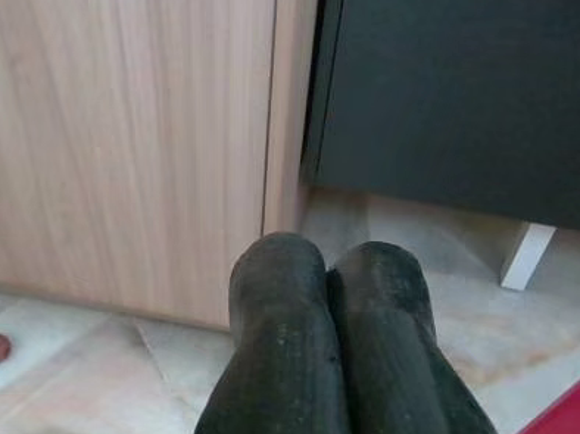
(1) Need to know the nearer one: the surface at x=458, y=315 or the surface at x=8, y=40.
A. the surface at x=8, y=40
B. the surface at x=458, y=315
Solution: A. the surface at x=8, y=40
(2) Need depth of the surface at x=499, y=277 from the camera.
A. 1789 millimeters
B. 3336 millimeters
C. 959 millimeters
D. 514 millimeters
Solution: C. 959 millimeters
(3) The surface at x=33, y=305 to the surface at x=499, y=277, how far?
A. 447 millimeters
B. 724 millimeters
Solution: B. 724 millimeters
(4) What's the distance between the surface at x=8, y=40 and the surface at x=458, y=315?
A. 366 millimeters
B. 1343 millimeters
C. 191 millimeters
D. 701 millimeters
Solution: D. 701 millimeters
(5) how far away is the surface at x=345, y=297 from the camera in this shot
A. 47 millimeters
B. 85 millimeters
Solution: B. 85 millimeters
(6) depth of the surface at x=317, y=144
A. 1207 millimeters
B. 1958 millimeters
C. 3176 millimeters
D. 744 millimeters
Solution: D. 744 millimeters
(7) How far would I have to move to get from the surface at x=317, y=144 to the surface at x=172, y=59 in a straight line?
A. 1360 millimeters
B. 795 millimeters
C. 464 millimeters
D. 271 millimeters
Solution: D. 271 millimeters
